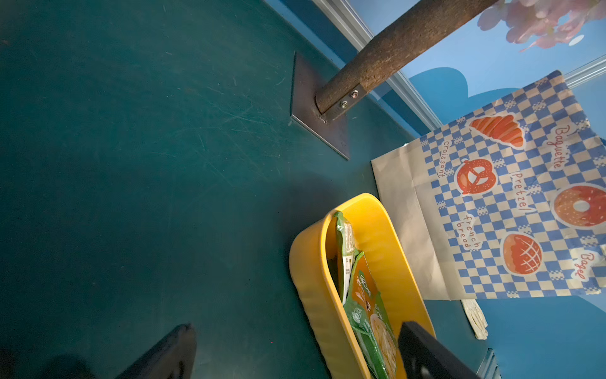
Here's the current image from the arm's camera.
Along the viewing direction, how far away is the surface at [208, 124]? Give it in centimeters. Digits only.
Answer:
21.0
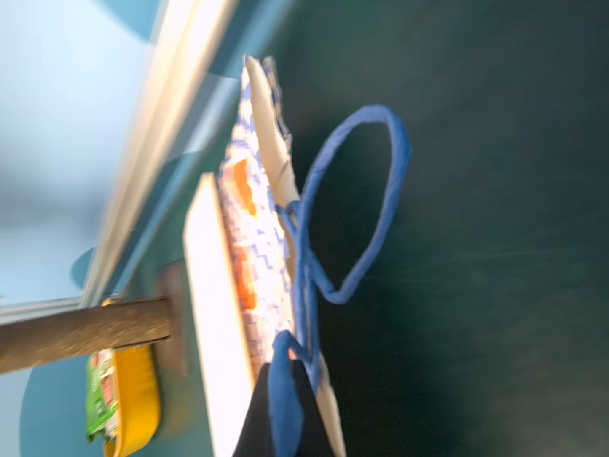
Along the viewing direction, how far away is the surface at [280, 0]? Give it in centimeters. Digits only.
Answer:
22.6
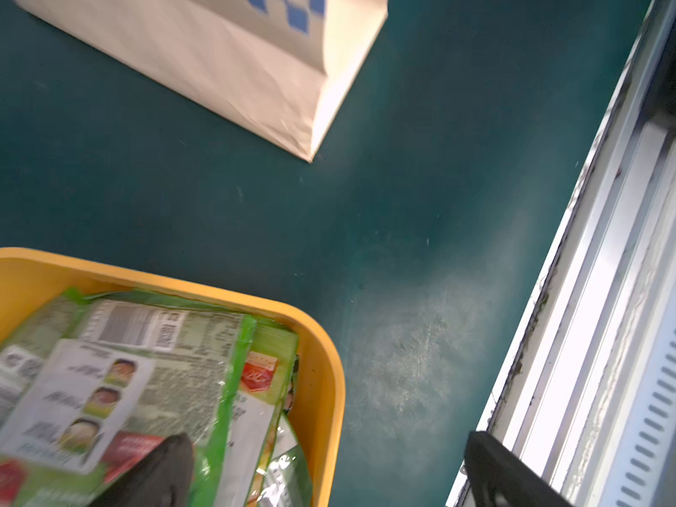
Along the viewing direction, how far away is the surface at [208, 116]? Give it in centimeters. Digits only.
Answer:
24.5
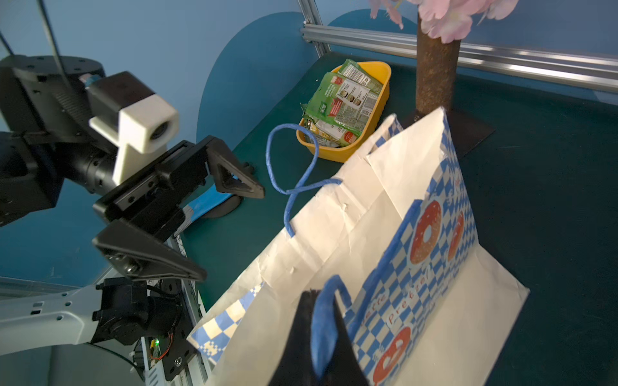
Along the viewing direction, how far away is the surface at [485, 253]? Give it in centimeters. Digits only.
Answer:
29.6
